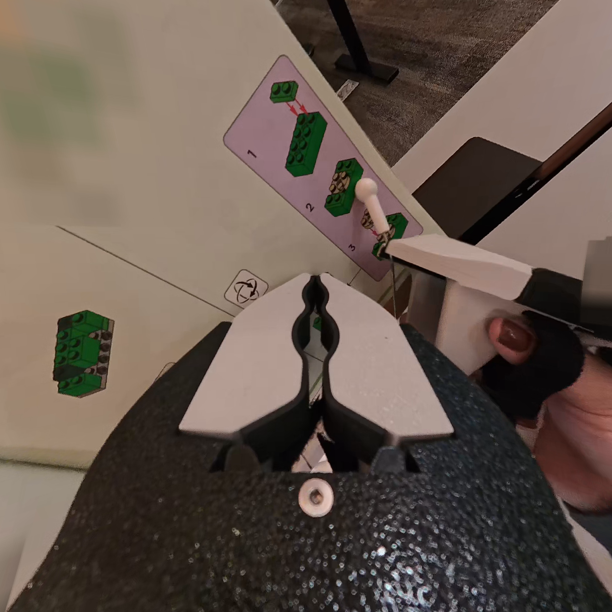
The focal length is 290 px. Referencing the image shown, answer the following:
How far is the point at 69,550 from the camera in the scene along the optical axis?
0.049 meters

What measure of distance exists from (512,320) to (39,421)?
191 millimetres

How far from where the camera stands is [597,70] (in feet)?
0.981

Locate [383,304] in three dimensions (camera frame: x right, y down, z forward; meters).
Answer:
(0.046, -0.001, 0.168)

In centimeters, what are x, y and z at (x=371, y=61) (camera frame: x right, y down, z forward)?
(38.0, -141.0, 160.3)

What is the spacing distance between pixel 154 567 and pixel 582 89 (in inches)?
19.75

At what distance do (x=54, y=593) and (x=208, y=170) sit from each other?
0.110m

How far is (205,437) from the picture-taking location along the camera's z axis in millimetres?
64

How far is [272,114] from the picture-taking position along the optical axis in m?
0.107

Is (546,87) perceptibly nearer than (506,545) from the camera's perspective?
No

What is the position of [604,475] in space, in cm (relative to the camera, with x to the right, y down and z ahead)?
(13.0, 7.3, 12.4)

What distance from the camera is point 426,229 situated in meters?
0.160

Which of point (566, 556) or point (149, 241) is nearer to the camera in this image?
point (566, 556)

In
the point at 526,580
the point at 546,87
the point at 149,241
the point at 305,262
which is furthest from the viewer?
the point at 546,87

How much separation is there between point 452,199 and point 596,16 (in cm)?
26.1

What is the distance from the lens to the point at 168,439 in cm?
6.4

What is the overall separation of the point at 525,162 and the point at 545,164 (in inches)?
0.76

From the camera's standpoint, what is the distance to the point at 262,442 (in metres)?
0.069

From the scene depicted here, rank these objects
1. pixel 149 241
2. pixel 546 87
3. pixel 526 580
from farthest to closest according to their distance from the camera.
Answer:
pixel 546 87, pixel 149 241, pixel 526 580

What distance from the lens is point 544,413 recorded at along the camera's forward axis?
0.144 meters

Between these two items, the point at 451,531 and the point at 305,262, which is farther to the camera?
the point at 305,262

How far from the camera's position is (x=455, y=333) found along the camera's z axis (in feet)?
0.414

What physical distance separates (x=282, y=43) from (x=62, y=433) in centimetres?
16.9
